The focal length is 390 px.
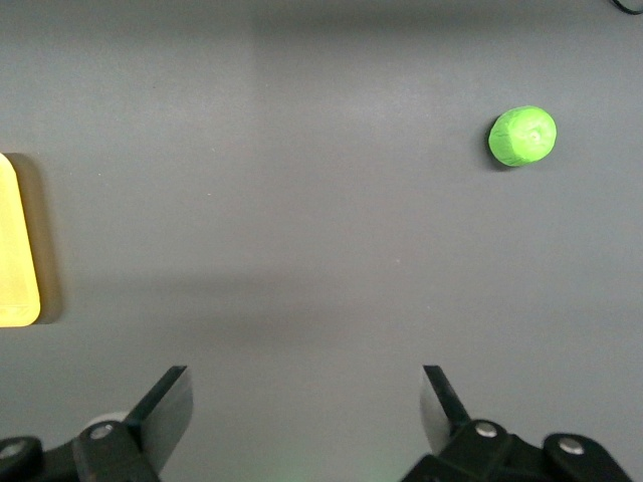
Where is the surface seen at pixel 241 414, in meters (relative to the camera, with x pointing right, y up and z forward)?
(-0.133, -0.278, 0.626)

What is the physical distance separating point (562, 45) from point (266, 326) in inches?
22.14

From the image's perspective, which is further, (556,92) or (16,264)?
(16,264)

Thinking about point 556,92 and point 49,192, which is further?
point 49,192

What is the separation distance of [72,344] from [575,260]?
777 mm

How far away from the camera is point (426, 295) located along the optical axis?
0.58m

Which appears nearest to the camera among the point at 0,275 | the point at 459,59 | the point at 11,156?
the point at 459,59

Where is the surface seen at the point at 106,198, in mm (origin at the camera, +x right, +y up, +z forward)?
(-317, 65, 564)

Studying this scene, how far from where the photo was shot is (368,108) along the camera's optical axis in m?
0.53

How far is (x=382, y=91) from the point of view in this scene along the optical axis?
0.52 meters

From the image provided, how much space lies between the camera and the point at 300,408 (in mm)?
620

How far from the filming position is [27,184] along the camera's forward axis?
1.852 feet

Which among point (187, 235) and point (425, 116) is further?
point (187, 235)

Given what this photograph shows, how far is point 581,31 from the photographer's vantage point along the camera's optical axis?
49.8cm

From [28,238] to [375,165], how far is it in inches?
20.75

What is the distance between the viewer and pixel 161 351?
61.0 cm

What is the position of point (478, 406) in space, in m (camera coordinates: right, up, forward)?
(0.244, -0.258, 0.609)

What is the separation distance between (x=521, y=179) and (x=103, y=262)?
62.1 centimetres

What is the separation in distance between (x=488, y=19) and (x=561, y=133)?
0.18 m

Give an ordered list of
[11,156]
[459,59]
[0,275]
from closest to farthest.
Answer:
[459,59] → [11,156] → [0,275]

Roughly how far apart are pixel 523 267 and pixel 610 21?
336mm

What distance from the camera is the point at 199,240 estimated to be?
1.875ft

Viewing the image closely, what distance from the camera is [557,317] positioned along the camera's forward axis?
57.5 cm
